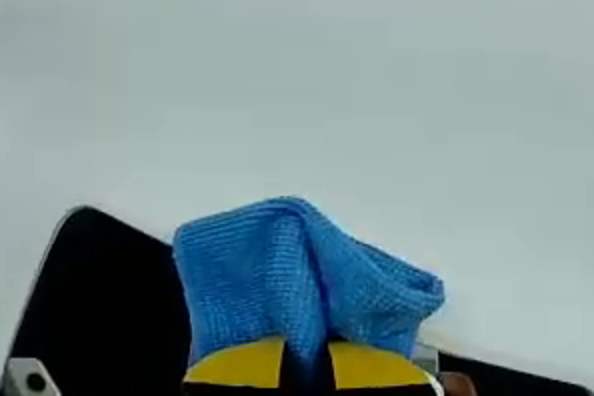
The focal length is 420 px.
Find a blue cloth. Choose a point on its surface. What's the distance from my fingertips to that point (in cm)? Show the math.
Where the fingertips would meet: at (317, 327), depth ≈ 12.8 cm
Blue cloth: at (267, 267), depth ≈ 11.2 cm
Ahead = object depth − fingertip depth = 11.2 − 12.8 = -1.6 cm
Right of the fingertips ≈ -1.6 cm
Down from the fingertips ≈ -2.5 cm
Distance = √(ahead² + right² + down²) = √((-1.6)² + (-1.6)² + (-2.5)²) = 3.4 cm
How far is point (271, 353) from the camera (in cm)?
9.3
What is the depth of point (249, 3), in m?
0.196
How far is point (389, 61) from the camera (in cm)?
16.8
